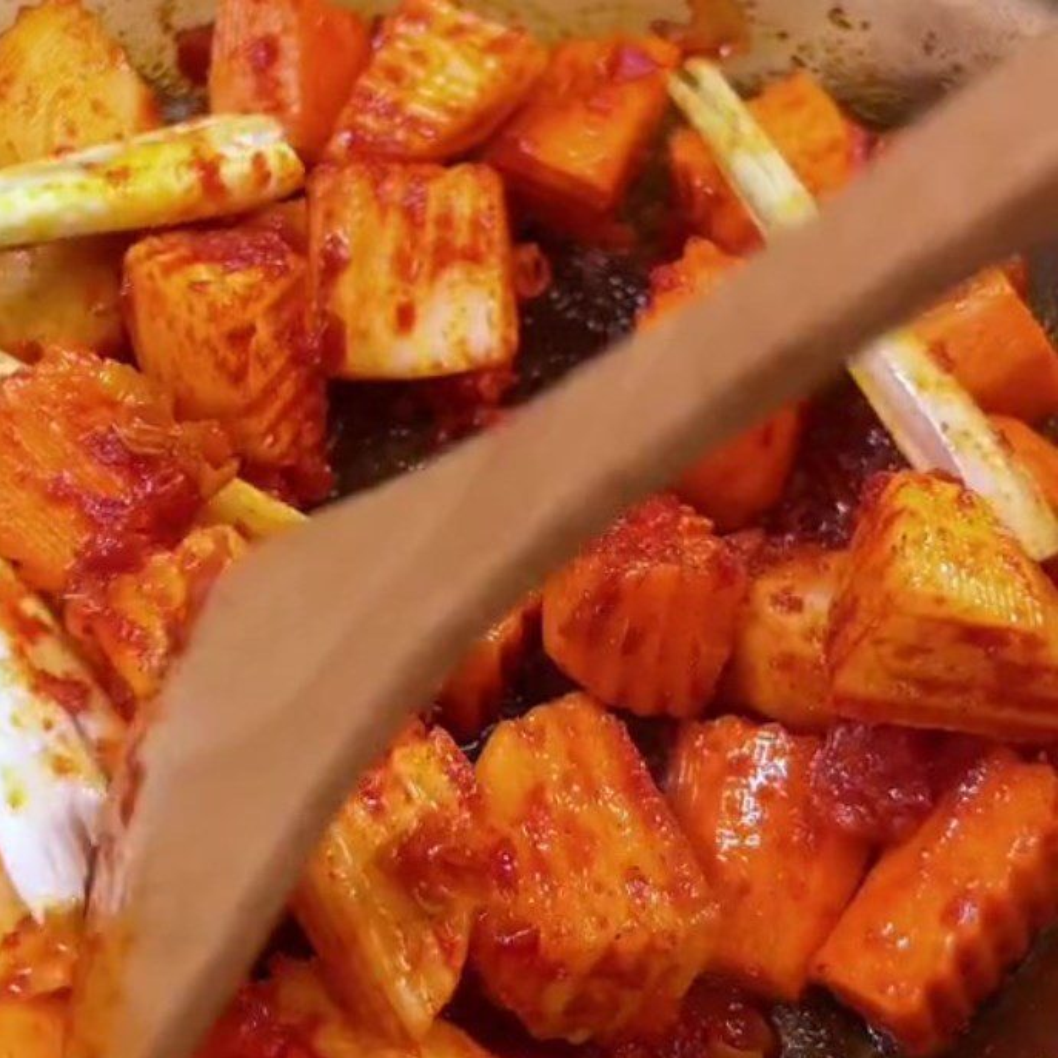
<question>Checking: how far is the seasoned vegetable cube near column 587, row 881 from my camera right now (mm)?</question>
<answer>Roughly 323 millimeters</answer>
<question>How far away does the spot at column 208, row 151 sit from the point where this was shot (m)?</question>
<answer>Roughly 0.372 meters</answer>
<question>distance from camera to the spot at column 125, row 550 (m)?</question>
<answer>Roughly 0.338 meters</answer>
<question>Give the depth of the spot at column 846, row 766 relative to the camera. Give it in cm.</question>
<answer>Roughly 33.8 centimeters</answer>
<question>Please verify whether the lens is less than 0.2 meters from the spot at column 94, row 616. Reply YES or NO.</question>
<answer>NO</answer>
